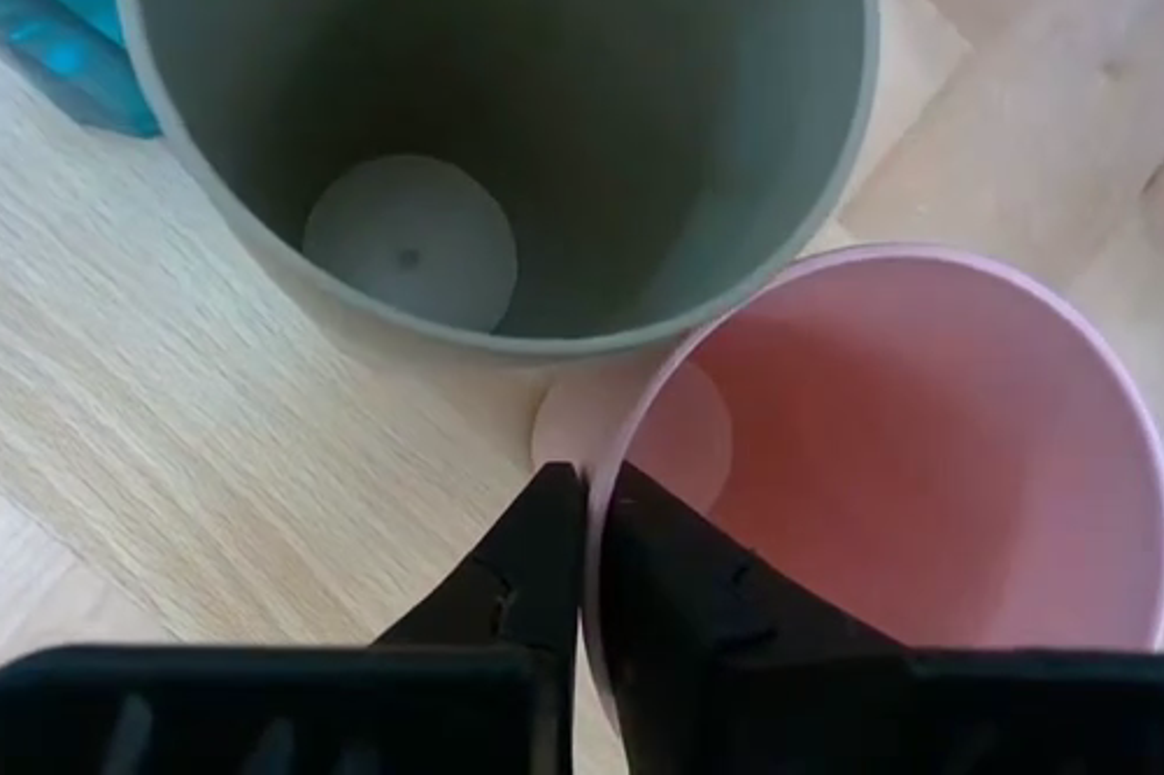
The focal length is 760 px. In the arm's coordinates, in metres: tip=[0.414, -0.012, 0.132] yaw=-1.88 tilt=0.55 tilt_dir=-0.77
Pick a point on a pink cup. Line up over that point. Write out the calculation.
Pink cup: pixel (909, 473)
Going straight down, the gripper lands at: (446, 483)
Gap right in the picture ≈ 0.067 m
Gap up in the picture ≈ 0.003 m
Picture right, in the arm's axes = (cos(yaw), sin(yaw)) = (cos(-1.88), sin(-1.88)) = (-0.304, -0.953)
Picture up, in the arm's axes = (-sin(yaw), cos(yaw)) = (0.953, -0.304)
Move = gap right × picture right + gap up × picture up = 0.067 × (-0.304, -0.953) + 0.003 × (0.953, -0.304) = (-0.018, -0.065) m
Target = tip + move = (0.414, -0.012) + (-0.018, -0.065) = (0.396, -0.077) m
Length of the move = √((-0.018)² + (-0.065)²) = 0.067 m
Lined up before moving (within 0.02 m)? 0.067 ≥ 0.02, so no
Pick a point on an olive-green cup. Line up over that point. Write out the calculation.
Olive-green cup: pixel (513, 150)
Going straight down, the gripper lands at: (446, 483)
Gap right in the picture ≈ 0.007 m
Gap up in the picture ≈ 0.076 m
Picture right, in the arm's axes = (cos(yaw), sin(yaw)) = (cos(-1.88), sin(-1.88)) = (-0.304, -0.953)
Picture up, in the arm's axes = (-sin(yaw), cos(yaw)) = (0.953, -0.304)
Move = gap right × picture right + gap up × picture up = 0.007 × (-0.304, -0.953) + 0.076 × (0.953, -0.304) = (0.070, -0.030) m
Target = tip + move = (0.414, -0.012) + (0.070, -0.030) = (0.484, -0.042) m
Length of the move = √(0.070² + (-0.030)²) = 0.076 m
Lined up before moving (within 0.02 m)? 0.076 ≥ 0.02, so no
